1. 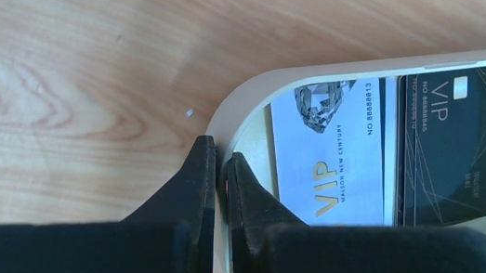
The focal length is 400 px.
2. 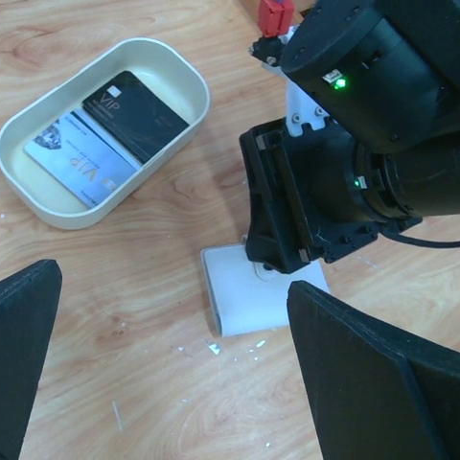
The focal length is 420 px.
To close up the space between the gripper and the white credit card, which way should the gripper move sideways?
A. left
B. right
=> A
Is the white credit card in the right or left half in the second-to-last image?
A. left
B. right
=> B
